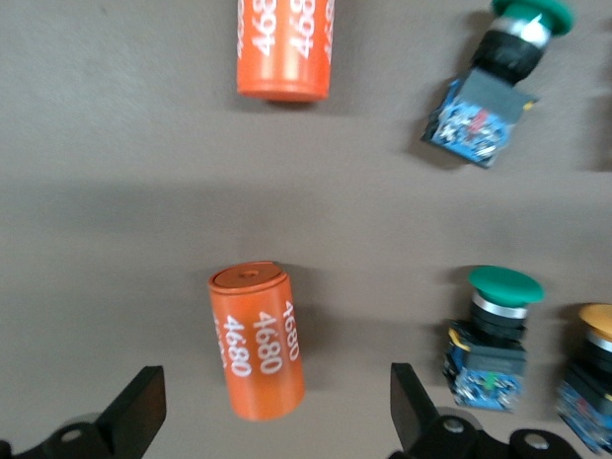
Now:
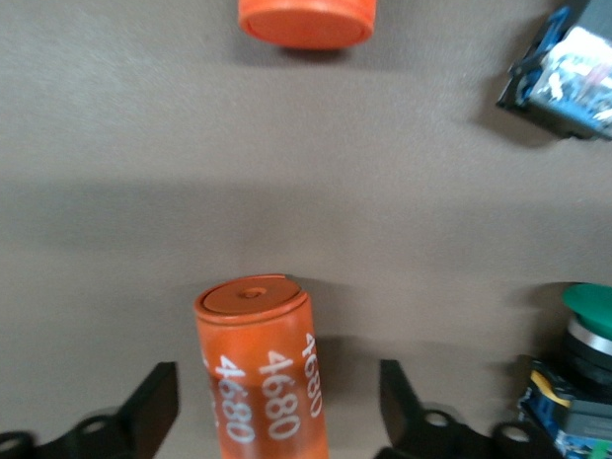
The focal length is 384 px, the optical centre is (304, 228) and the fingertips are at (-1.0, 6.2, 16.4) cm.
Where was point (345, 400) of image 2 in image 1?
[318, 353]
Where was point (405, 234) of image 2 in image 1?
[358, 231]
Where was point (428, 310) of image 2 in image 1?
[377, 287]
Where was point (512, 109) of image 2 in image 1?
[429, 143]
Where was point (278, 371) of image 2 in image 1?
[266, 326]
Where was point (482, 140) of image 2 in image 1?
[411, 164]
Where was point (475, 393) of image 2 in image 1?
[413, 347]
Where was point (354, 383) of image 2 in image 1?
[324, 340]
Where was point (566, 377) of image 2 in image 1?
[470, 331]
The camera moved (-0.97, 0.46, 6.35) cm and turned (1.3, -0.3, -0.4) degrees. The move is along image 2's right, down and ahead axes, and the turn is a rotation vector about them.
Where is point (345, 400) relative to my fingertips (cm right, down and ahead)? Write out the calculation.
Same point in image 1: (318, 353)
Lens distortion: small
Corrected for the turn = (318, 353) rotated by (-1.3, 0.3, 0.4) degrees = (319, 363)
Parallax in y = 363 - 400 = -37 px
Pixels from centre = 363 - 228 = 135 px
Depth = (focal length * move down - pixels from centre * move ahead) / parallax = (384 * 0.46 - 135 * 6.35) / (-37) = (176.64 - 857.25) / (-37) = -680.61 / (-37) = 18.4 cm
Right of the camera = (x - centre x) * depth / focal length = (345 - 304) * 18.4 / 384 = 2.0 cm
Down from the camera = (y - centre y) * depth / focal length = (400 - 228) * 18.4 / 384 = 8.2 cm
Offset = (right, down, depth) - fingertips = (2.0, 8.2, 18.4) - (-1.0, 6.2, 16.4) = (3.0, 2.0, 2.0) cm
Would closing now pinch that exact spot? no
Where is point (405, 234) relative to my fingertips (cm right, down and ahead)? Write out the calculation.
Same point in image 1: (358, 231)
Lens distortion: small
Corrected for the turn = (358, 231) rotated by (-1.3, 0.3, 0.4) degrees = (360, 240)
Parallax in x = 360 - 405 = -45 px
Pixels from centre = 360 - 304 = 56 px
Depth = (focal length * move right - pixels from centre * move ahead) / parallax = (384 * (-0.97) - 56 * 6.35) / (-45) = (-372.48 - 355.6) / (-45) = -728.08 / (-45) = 16.2 cm
Right of the camera = (x - centre x) * depth / focal length = (405 - 304) * 16.2 / 384 = 4.3 cm
Down from the camera = (y - centre y) * depth / focal length = (234 - 228) * 16.2 / 384 = 0.3 cm
Offset = (right, down, depth) - fingertips = (4.3, 0.3, 16.2) - (-1.0, 6.2, 16.4) = (5.3, -5.9, -0.2) cm
Would closing now pinch that exact spot? no
